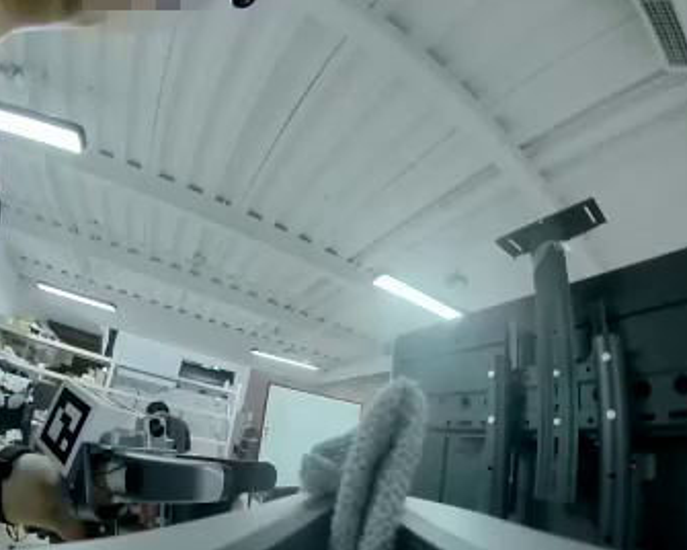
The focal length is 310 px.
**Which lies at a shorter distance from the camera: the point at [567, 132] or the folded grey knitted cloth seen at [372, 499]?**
folded grey knitted cloth seen at [372, 499]

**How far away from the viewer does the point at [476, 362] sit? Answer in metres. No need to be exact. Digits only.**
0.75

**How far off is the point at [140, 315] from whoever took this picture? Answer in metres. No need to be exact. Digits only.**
4.52

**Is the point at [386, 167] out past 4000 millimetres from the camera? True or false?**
False

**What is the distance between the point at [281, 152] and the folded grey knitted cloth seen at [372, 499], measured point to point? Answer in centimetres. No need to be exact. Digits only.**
215

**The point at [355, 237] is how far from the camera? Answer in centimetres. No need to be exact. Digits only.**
265

